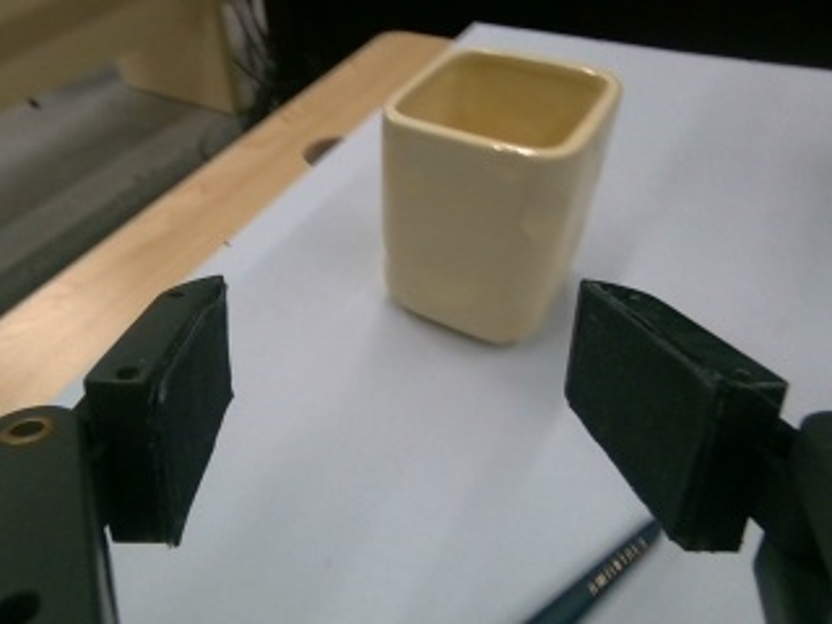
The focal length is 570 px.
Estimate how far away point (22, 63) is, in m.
1.444
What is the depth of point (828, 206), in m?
0.338
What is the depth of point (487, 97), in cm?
27.5
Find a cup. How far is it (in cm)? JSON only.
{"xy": [497, 120], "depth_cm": 28.1}
